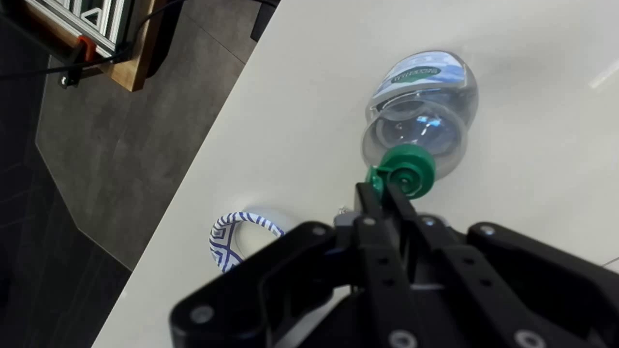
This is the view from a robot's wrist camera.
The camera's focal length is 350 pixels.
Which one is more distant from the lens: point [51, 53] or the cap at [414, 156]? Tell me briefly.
Point [51, 53] is more distant.
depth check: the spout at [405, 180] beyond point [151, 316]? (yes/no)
No.
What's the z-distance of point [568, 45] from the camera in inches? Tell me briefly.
Looks like 12.9 in.
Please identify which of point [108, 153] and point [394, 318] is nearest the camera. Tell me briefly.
The closer one is point [394, 318].
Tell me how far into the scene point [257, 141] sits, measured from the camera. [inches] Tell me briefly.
Roughly 19.2 in.
